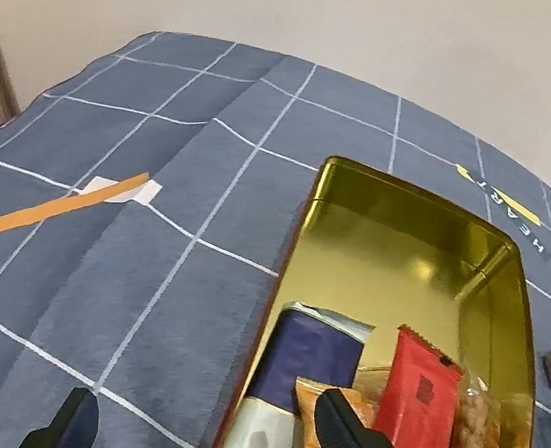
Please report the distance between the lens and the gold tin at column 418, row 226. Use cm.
The camera is 29.4 cm from the gold tin at column 418, row 226.

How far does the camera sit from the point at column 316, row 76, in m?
0.487 m, roughly.

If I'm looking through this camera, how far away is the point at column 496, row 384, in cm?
Somewhere near 21.4 cm.

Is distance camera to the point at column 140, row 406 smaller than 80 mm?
No

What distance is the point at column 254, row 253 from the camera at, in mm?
I'd say 260 mm.

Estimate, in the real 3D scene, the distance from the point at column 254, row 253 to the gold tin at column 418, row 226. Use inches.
Around 5.5 in.

